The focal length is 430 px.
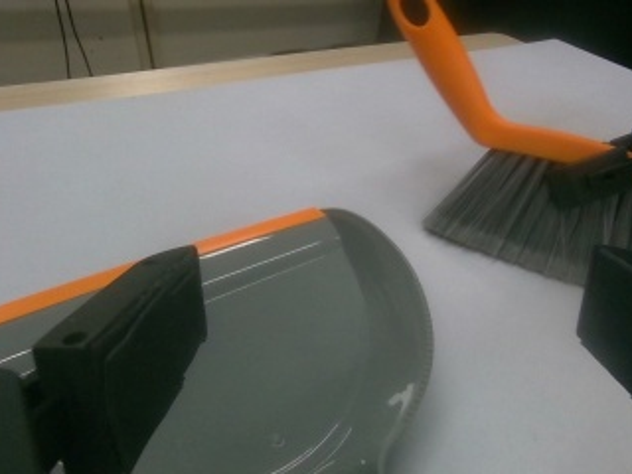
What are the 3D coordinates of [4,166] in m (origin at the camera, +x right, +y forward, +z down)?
(-0.192, 0.280, -0.044)

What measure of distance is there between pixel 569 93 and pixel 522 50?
0.456 feet

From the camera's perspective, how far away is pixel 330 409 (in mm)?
174

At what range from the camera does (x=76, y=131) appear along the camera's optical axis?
1.044ft

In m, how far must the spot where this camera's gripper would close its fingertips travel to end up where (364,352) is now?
0.094

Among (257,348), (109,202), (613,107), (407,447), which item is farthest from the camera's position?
(613,107)

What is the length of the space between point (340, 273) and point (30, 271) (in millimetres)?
152

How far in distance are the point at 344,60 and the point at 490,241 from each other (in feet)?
1.173

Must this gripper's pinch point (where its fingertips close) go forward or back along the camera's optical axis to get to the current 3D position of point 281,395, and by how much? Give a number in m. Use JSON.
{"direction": "forward", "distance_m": 0.064}

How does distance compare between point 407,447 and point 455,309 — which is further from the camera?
point 455,309

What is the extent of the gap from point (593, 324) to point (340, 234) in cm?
16.5

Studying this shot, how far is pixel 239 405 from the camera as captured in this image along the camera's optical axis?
17.2cm

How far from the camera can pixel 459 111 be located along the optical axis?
23.5 centimetres

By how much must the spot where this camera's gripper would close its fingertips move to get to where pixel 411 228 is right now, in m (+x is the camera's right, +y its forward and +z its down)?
(0.041, 0.151, -0.013)

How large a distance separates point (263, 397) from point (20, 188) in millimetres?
200

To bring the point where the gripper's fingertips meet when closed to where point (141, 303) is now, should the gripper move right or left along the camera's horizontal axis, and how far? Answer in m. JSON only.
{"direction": "left", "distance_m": 0.046}

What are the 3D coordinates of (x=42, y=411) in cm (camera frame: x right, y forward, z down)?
(-3.4, 5.5, 2.2)

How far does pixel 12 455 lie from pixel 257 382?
135 millimetres

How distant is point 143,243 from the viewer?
9.38 inches

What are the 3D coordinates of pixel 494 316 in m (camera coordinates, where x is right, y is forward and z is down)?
(0.093, 0.215, 0.042)

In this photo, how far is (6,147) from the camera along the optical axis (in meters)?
0.296

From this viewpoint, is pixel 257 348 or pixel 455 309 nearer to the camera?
pixel 257 348

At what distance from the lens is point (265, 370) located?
184 millimetres

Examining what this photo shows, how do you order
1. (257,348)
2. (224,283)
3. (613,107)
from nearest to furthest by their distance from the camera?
(257,348) < (224,283) < (613,107)

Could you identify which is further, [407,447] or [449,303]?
[449,303]

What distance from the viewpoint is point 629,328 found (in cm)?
7.4

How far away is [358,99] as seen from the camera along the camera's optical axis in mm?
395
